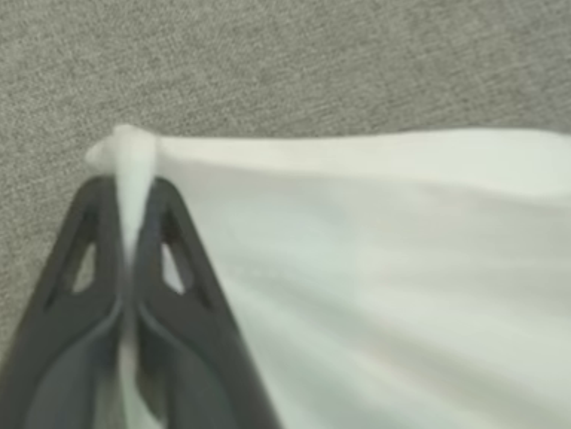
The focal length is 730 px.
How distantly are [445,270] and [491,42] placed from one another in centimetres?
6.5

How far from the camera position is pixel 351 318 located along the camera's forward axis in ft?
0.470

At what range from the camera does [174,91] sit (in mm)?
165

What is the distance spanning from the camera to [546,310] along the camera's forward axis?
0.152 meters

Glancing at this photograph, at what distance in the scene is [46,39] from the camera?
16.2cm

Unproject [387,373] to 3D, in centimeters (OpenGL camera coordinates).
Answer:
(1.8, -2.9, -14.4)

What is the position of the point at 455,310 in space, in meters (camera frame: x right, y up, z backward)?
(0.030, -0.017, -0.148)

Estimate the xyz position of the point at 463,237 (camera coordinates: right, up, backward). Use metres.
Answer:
(0.032, -0.004, -0.149)

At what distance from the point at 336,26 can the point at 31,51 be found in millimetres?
72

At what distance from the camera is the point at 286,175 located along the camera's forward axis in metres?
0.144

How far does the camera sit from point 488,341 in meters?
0.149

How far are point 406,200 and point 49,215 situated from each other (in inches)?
2.89

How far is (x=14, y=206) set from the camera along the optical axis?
0.152 metres

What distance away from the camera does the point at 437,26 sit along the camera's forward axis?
183mm

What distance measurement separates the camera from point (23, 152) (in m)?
0.155
